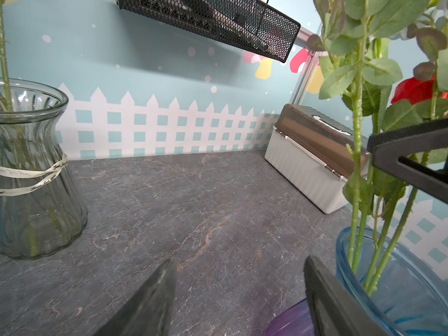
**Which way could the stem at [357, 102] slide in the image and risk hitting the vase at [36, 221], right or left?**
left

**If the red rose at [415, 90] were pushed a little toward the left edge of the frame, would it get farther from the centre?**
no

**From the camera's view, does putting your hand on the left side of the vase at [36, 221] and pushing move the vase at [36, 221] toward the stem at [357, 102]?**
yes

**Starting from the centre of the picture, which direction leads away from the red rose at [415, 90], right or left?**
left

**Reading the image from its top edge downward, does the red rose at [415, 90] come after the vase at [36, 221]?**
no

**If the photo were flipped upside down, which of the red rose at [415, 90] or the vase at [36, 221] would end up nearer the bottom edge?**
the red rose

